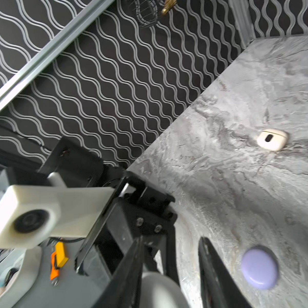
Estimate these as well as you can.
(1) From the camera, how far is the lavender case seen at 259,267?
a) 19.9 inches b) 10.0 inches
Solution: b
(2) left/right distance from the fingertips to the lavender case seen at 259,267
a) 5.2 inches to the left b) 5.2 inches to the right
Solution: b
